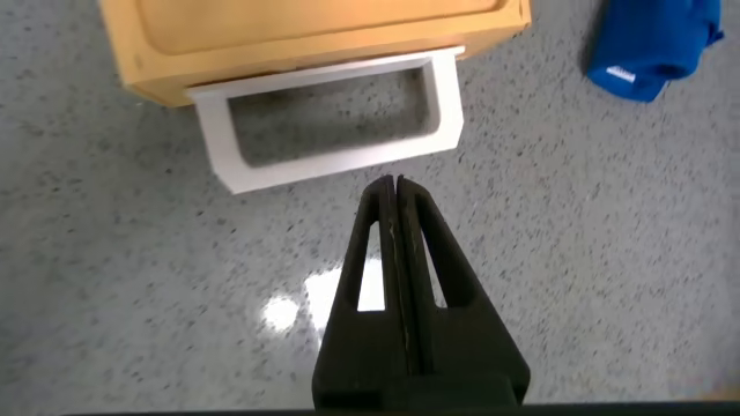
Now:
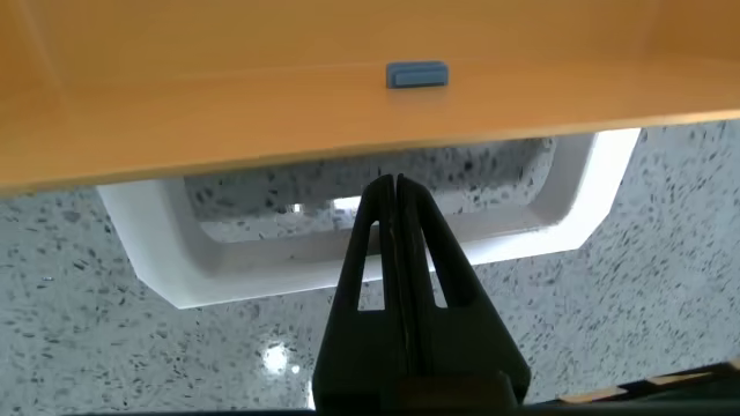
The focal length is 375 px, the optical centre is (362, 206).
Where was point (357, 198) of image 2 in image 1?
hidden
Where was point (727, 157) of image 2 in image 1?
[576, 271]
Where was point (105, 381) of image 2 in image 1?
out of view
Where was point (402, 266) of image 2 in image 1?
on the gripper
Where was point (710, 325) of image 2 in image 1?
[640, 378]
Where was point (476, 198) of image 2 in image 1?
hidden
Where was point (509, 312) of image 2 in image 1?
hidden
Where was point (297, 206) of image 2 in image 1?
hidden
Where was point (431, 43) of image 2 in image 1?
hidden
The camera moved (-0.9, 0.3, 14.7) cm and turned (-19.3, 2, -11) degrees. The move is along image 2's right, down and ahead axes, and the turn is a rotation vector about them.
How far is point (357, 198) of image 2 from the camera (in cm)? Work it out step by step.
Match in image 1: hidden, so can't triangulate
Estimated depth ≈ 14.4 cm
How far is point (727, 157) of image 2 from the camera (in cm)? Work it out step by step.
Match in image 1: (576, 271)
Lens distortion: small
With the camera's turn undone = (576, 271) rotated by (19.3, -2, 11) degrees = (552, 182)
Disparity in x = 552 - 727 = -175 px
Pixels from centre = 552 - 362 = 190 px
Depth = (focal length · move right - pixels from centre · move ahead) / disparity = (375 · (-0.9) - 190 · 14.7) / (-175) = (-337.5 - 2793) / (-175) = -3130.5 / (-175) = 17.9 cm
